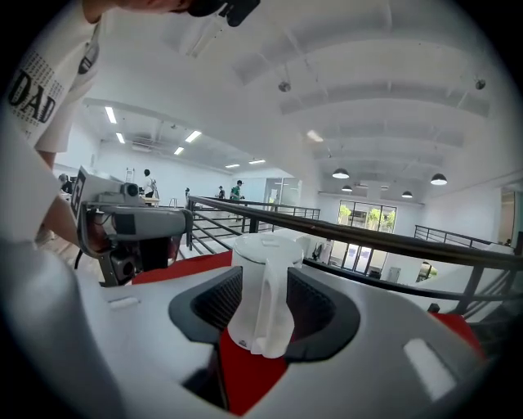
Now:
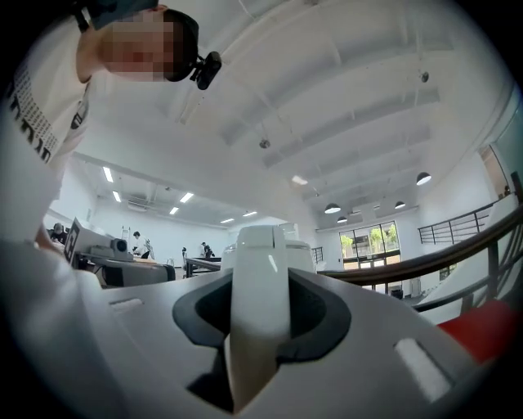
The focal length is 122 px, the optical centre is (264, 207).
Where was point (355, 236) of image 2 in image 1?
[354, 209]
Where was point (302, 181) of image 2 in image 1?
[318, 138]
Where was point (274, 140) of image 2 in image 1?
[295, 85]
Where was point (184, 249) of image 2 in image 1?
[187, 189]
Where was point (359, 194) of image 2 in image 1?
[372, 169]
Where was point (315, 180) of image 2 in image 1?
[332, 140]
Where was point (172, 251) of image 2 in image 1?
[175, 191]
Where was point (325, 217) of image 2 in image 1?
[331, 181]
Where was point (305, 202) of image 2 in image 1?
[315, 161]
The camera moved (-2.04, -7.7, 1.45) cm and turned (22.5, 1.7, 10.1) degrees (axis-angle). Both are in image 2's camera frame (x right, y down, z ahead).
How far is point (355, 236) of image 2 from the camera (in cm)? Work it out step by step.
In image 1: (354, 209)
Lens distortion: too large to triangulate
Depth by eye: about 660.0 cm
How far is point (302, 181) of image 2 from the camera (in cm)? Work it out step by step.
In image 1: (318, 138)
Lens distortion: too large to triangulate
Depth by eye: about 504.0 cm
